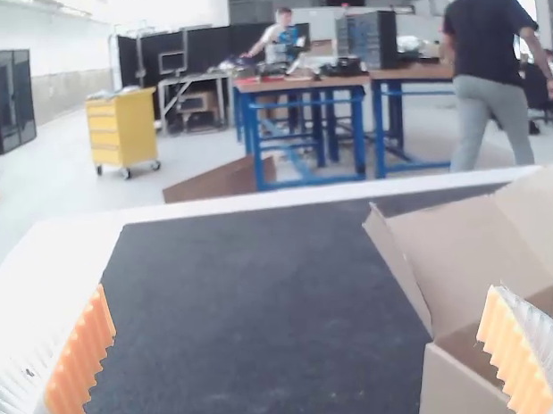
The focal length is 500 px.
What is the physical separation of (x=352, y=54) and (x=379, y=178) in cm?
82.6

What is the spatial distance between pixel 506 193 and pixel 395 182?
0.663 m

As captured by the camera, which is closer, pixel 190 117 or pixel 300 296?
pixel 300 296

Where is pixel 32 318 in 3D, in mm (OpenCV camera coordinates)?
(-348, 155, 597)

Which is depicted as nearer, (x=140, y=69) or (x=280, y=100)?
(x=280, y=100)

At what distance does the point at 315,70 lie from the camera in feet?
8.746

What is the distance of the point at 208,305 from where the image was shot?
2.036ft

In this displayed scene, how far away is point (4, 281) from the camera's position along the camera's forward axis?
28.48 inches

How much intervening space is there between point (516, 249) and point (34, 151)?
7605 mm

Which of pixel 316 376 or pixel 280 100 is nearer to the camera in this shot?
pixel 316 376

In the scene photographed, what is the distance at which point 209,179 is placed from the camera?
301.4 cm

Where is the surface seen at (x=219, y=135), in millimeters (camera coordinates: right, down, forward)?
(-741, -928, 6292)

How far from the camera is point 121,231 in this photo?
0.929 meters

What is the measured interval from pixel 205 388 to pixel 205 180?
2593 millimetres

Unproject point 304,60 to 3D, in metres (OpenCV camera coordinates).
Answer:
(0.162, -0.894, 2.885)

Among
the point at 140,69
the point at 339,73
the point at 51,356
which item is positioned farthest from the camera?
the point at 140,69

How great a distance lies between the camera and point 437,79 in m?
2.793

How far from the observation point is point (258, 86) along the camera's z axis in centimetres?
256.9

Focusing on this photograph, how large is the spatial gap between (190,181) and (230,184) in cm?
33.3

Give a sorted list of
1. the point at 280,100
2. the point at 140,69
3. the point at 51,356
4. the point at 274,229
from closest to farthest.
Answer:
the point at 51,356, the point at 274,229, the point at 280,100, the point at 140,69

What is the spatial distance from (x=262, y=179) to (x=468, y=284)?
9.105ft

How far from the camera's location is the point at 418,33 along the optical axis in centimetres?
557.9

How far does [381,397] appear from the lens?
0.419m
